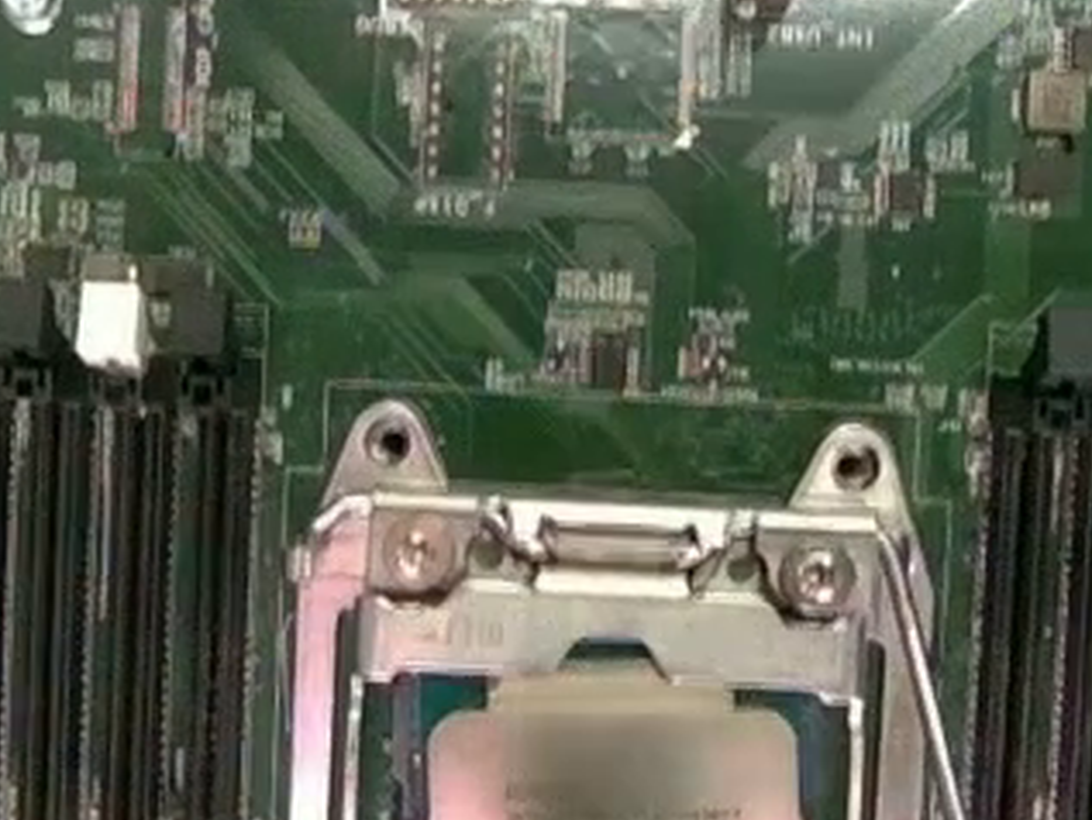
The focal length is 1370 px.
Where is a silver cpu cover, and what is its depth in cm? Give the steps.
Position in the image: (614, 780)
Opposite edges: (293, 760), (923, 780)
Span in pixels = sqrt((923 - 293)**2 + (780 - 760)**2) = 630 px
True span ~ 7.5 cm
Depth = focal length * true span / span in pixels = 1370 * 7.5 / 630 = 16.3 cm
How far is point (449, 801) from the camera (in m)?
0.158
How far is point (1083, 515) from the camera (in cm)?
15.9
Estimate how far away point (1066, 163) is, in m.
0.162
